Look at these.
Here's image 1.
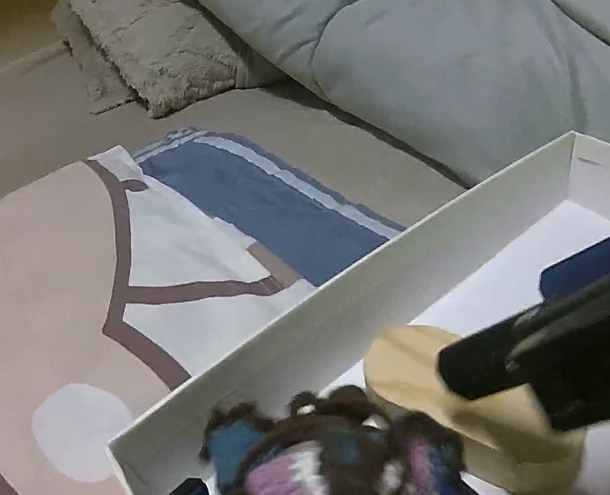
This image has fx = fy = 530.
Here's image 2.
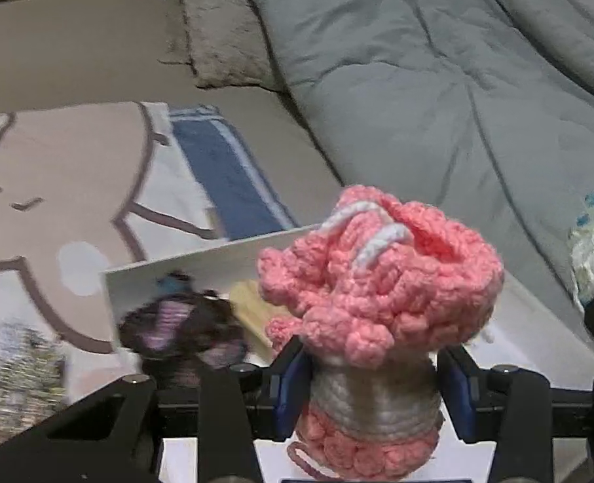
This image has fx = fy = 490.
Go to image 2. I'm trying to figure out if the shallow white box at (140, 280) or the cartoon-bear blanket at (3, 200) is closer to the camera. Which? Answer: The shallow white box
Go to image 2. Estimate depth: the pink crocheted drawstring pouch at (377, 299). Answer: 105 millimeters
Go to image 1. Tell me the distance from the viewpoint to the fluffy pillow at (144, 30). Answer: 579 millimeters
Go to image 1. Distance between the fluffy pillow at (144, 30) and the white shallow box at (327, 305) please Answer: 516 millimeters
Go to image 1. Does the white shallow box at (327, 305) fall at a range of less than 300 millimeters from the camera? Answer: Yes
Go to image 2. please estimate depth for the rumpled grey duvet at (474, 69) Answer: 572 millimeters
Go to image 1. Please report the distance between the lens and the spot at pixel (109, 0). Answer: 612 millimeters
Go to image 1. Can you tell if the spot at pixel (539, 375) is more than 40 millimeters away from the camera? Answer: Yes
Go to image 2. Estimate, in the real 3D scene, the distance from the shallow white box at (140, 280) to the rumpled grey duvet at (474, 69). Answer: 479 millimeters
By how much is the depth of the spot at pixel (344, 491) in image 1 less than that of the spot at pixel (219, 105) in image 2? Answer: 572 millimeters
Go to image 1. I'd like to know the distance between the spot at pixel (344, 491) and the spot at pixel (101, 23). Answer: 666 millimeters
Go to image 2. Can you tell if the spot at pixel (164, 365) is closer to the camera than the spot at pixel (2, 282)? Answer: Yes
